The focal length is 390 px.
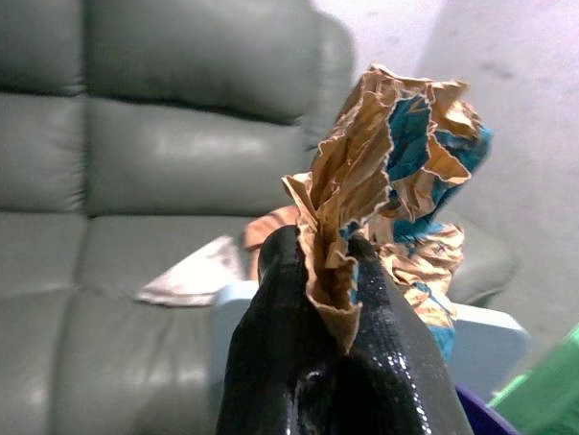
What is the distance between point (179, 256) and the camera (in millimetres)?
751

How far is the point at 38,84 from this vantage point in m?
0.828

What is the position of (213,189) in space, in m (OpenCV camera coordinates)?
(-0.177, -0.063, 0.904)

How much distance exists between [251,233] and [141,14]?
1.712 ft

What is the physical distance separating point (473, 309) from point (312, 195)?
439 mm

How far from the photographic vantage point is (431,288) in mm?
122

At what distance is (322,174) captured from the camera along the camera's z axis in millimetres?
96

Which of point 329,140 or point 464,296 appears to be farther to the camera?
point 464,296

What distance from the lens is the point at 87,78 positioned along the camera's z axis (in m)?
0.845

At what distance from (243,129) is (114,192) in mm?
330

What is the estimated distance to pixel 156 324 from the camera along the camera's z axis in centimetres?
59.2

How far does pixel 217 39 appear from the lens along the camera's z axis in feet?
2.806

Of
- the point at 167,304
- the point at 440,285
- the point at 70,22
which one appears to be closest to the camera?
the point at 440,285

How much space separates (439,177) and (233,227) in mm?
805

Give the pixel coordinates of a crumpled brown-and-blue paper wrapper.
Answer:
(397, 165)

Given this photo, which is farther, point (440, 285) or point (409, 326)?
point (440, 285)

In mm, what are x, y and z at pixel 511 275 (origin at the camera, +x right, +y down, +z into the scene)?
(436, 114, 760)

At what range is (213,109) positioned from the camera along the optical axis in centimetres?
93.7
